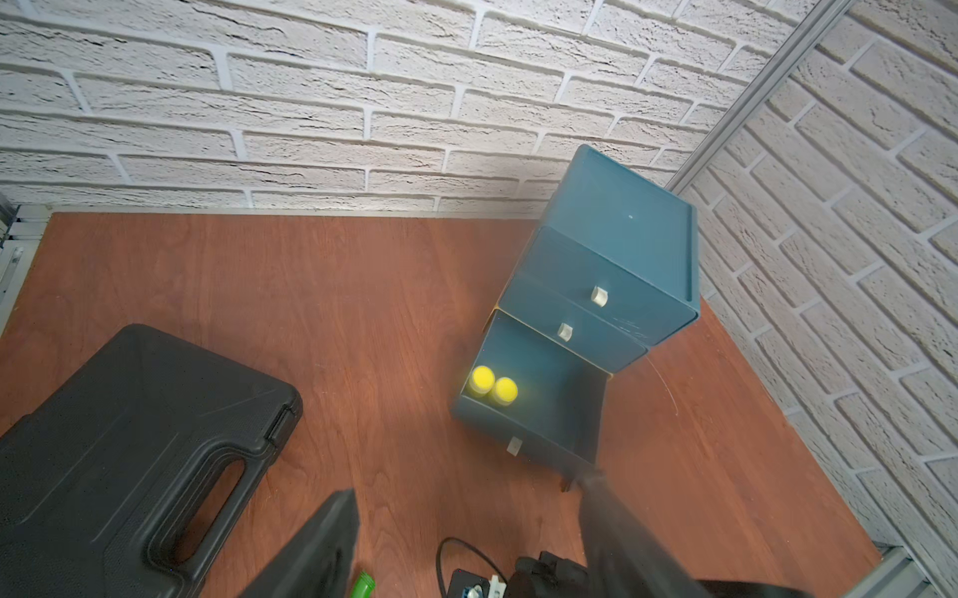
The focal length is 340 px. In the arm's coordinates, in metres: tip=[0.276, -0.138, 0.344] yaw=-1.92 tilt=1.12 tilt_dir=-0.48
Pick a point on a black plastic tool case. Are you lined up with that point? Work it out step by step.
Black plastic tool case: pixel (115, 462)
Spot straight below the gripper: (385, 549)
Offset right in the picture ≈ -0.241 m
Offset up in the picture ≈ 0.054 m
Picture right, in the arm's axes = (cos(yaw), sin(yaw)) = (cos(-1.92), sin(-1.92)) = (-0.342, -0.940)
Picture up, in the arm's axes = (-sin(yaw), cos(yaw)) = (0.940, -0.342)
Move = offset right × picture right + offset up × picture up = -0.241 × (-0.342, -0.940) + 0.054 × (0.940, -0.342) = (0.133, 0.208) m
New position = tip + move = (0.276, -0.138) + (0.133, 0.208) = (0.409, 0.070) m
Distance to move = √(0.133² + 0.208²) = 0.247 m
Lined up (within 0.02 m)? 0.247 ≥ 0.02, so no
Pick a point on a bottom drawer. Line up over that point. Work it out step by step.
Bottom drawer: pixel (554, 418)
Spot straight below the gripper: (385, 549)
Offset right in the picture ≈ 0.215 m
Offset up in the picture ≈ 0.149 m
Picture right, in the arm's axes = (cos(yaw), sin(yaw)) = (cos(-1.92), sin(-1.92)) = (-0.342, -0.940)
Picture up, in the arm's axes = (-sin(yaw), cos(yaw)) = (0.940, -0.342)
Move = offset right × picture right + offset up × picture up = 0.215 × (-0.342, -0.940) + 0.149 × (0.940, -0.342) = (0.067, -0.253) m
New position = tip + move = (0.276, -0.138) + (0.067, -0.253) = (0.343, -0.391) m
Distance to move = √(0.067² + (-0.253)²) = 0.262 m
Lined up before moving (within 0.02 m)? 0.262 ≥ 0.02, so no
